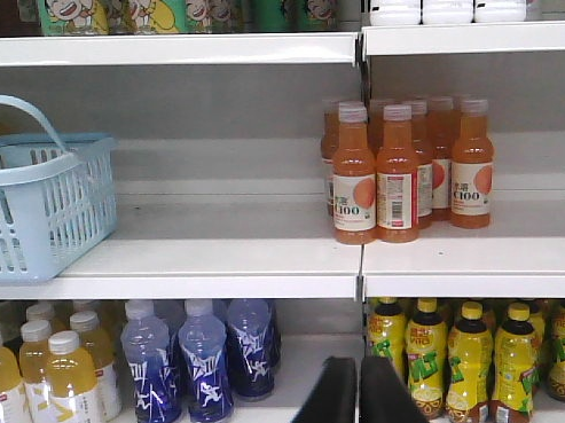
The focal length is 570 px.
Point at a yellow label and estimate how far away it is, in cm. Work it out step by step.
Pixel: (515, 354)
Edge pixels: (497, 368), (535, 371)
Apparent size = √((535 − 497)² + (371 − 368)²) = 38 px
Real size ≈ 5.5 cm
Depth = focal length × real size / apparent size = 570 × 5.5 / 38 = 82.5 cm
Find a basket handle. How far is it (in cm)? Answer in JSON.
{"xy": [46, 126], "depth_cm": 71.1}
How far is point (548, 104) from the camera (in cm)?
98.8
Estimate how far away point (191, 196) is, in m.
1.07
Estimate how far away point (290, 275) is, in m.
0.75
